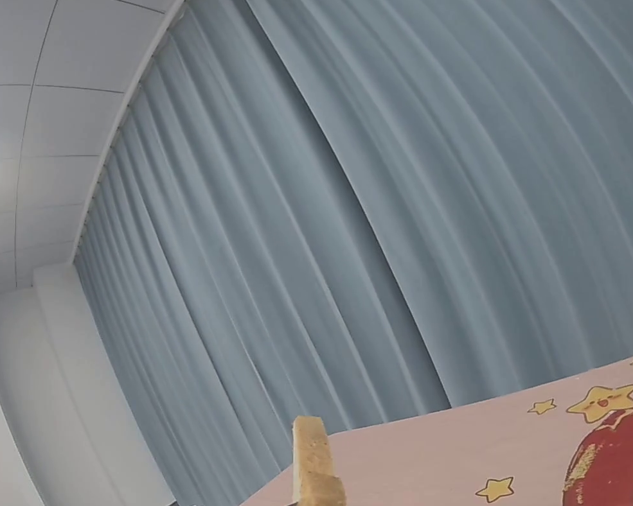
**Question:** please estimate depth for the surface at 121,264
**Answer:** ~234.6 cm

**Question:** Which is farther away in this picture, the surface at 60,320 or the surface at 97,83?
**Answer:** the surface at 60,320

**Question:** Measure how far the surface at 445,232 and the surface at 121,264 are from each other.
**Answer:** ~231.5 cm

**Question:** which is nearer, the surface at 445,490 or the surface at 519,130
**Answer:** the surface at 445,490

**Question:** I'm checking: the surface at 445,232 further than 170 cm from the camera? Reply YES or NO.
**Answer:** NO

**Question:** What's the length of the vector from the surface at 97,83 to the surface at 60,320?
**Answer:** ~233.6 cm

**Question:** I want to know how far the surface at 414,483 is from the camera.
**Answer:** ~30.3 cm

